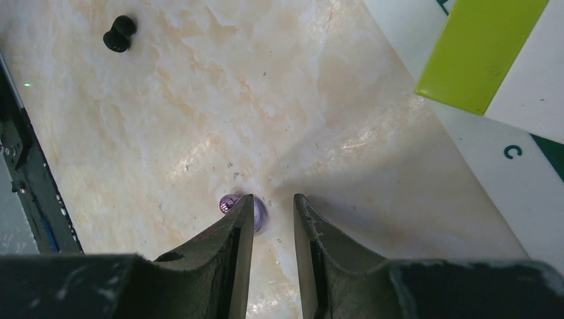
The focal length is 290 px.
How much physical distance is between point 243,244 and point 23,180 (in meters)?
0.44

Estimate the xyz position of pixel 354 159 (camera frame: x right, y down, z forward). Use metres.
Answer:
(0.033, -0.001, 0.132)

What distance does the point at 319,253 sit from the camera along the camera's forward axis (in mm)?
77

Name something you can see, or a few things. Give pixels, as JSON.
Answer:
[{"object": "small purple earbud", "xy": [228, 204]}]

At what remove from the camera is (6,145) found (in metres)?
0.39

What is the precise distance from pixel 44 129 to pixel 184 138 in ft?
0.83

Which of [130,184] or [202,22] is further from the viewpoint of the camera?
[130,184]

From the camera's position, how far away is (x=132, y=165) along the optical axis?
238 millimetres

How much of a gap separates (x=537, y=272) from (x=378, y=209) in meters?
0.10

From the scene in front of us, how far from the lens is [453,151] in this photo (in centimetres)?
11.0

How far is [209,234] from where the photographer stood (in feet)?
0.30

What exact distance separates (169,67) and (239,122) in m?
0.07

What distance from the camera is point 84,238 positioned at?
0.32 m

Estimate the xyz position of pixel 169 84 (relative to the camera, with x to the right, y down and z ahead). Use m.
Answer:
(-0.076, -0.053, 0.195)

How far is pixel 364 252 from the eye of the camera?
7.7 centimetres

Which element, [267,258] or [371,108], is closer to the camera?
[371,108]

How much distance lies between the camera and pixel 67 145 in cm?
30.5

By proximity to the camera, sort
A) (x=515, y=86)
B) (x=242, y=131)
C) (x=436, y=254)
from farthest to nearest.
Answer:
1. (x=242, y=131)
2. (x=436, y=254)
3. (x=515, y=86)
